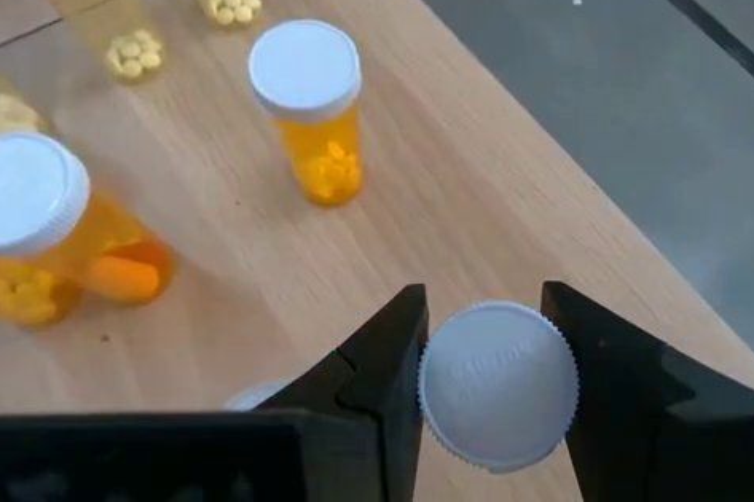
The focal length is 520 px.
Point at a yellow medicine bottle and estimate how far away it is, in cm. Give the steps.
Location: (302, 58)
Endpoints: (279, 129), (360, 90)
Size in the image = √((360 - 279)² + (129 - 90)²) = 90 px
Actual size ≈ 2.3 cm
Distance = focal length · actual size / size in the image = 520 · 2.3 / 90 = 13.3 cm
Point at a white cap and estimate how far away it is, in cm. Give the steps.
Location: (498, 372)
Endpoints: (440, 327), (556, 443)
Size in the image = √((556 - 440)² + (443 - 327)²) = 164 px
Actual size ≈ 2.3 cm
Distance = focal length · actual size / size in the image = 520 · 2.3 / 164 = 7.3 cm
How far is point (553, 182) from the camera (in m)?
0.19
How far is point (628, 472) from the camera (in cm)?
6.8
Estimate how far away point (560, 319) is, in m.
0.09
